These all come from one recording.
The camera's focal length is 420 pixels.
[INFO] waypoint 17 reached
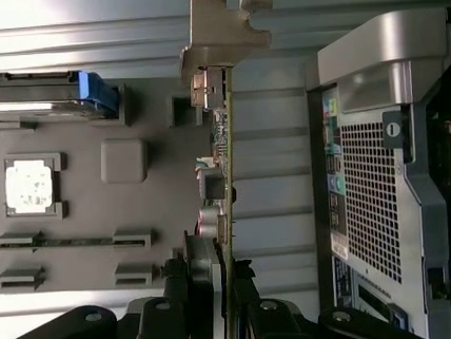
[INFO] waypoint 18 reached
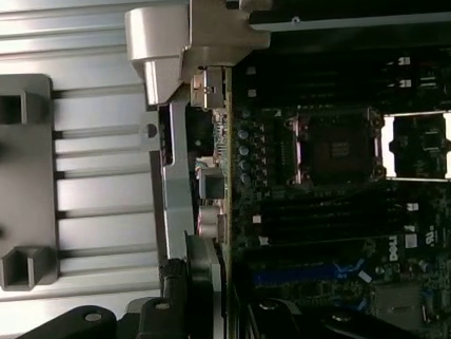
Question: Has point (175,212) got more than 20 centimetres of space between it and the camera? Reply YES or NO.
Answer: YES.

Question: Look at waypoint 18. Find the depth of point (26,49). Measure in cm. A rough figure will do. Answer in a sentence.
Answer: By my estimate, point (26,49) is 38 centimetres from the camera.

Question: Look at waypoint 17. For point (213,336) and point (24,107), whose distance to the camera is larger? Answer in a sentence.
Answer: When point (213,336) and point (24,107) are compared by camera distance, the farther is point (24,107).

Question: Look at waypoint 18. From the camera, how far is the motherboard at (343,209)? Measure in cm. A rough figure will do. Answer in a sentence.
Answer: The distance from the camera to the motherboard at (343,209) comes out to 41 centimetres.

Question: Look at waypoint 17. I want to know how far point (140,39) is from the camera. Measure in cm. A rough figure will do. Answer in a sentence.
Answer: Point (140,39) sits 40 centimetres from the camera.

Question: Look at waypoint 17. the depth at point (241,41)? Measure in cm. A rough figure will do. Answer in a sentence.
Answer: Measured from the camera, point (241,41) is 13 centimetres away.

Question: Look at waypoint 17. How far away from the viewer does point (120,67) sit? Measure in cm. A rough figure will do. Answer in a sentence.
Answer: Relative to the camera, point (120,67) sits at a depth of 40 centimetres.

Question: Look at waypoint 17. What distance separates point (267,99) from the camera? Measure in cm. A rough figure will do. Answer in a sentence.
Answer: By my estimate, point (267,99) is 42 centimetres from the camera.

